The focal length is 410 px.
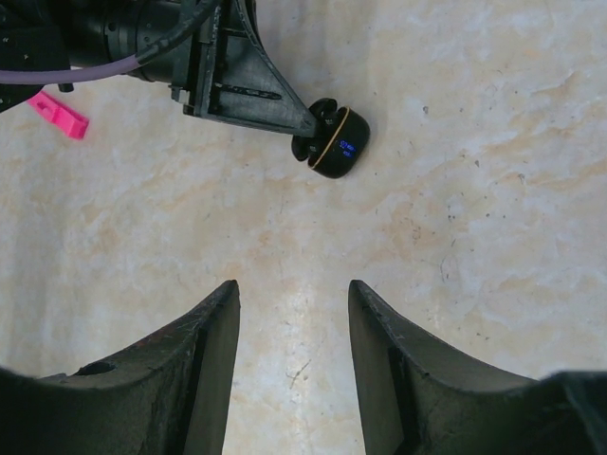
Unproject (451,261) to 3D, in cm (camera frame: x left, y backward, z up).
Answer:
(-10.4, -28.6, -2.4)

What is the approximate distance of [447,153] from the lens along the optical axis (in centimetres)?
29.5

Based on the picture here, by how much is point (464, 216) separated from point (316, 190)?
0.395 feet

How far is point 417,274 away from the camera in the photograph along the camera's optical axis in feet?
0.97

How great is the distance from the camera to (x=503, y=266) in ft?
0.89

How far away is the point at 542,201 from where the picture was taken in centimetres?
26.2

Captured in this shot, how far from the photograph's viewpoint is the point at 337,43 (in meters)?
0.35

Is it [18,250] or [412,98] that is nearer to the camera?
[412,98]

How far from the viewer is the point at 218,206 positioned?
0.40 m

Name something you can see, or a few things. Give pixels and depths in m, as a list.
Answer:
- case [341, 142]: 0.308 m

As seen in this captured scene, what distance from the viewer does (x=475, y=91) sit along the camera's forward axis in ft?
0.95

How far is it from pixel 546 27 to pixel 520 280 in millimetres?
169

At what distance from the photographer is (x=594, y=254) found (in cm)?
24.6

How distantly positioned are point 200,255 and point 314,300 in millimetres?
132

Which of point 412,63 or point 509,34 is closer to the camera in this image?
point 509,34

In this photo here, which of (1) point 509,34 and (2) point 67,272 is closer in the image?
(1) point 509,34

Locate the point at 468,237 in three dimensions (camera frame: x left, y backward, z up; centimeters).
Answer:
(-11.4, -28.3, -0.7)

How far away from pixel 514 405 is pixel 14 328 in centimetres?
67.8
